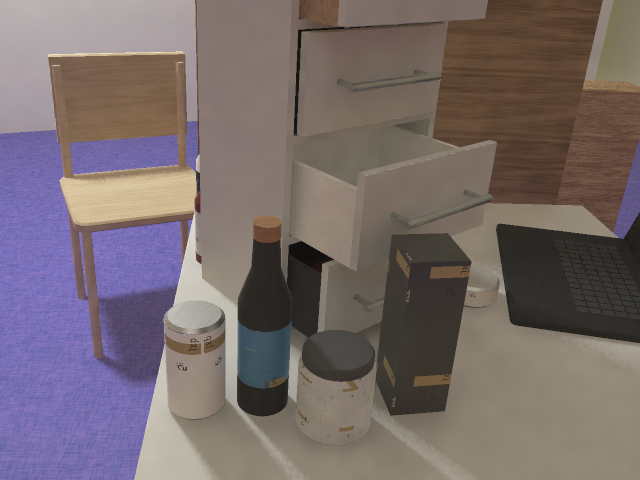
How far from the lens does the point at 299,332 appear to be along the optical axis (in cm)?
92.1

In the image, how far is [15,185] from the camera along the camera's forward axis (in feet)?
10.769

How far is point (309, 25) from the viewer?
2.473 feet

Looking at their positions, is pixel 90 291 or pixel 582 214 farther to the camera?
pixel 90 291

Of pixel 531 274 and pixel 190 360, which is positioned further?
pixel 531 274

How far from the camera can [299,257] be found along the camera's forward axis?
1.071m

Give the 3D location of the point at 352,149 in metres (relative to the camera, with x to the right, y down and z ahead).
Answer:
(0.049, -0.135, 0.990)

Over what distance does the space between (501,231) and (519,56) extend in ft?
1.386

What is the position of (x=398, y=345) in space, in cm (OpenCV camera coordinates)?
(8.7, 11.7, 73.6)

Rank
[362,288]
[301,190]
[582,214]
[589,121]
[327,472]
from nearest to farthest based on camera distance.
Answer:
1. [327,472]
2. [301,190]
3. [362,288]
4. [582,214]
5. [589,121]

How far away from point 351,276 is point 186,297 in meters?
0.277

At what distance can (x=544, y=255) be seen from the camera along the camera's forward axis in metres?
1.164

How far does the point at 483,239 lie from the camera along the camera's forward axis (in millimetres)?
1239

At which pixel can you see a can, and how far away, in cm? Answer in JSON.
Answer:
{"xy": [195, 359], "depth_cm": 70.9}

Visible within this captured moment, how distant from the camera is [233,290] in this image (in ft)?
3.203

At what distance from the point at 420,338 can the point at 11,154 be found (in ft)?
11.544

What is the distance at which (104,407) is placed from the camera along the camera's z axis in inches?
73.14

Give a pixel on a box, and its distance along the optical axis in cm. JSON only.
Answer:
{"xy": [421, 321], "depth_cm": 72.3}

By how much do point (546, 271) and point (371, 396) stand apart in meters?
0.519
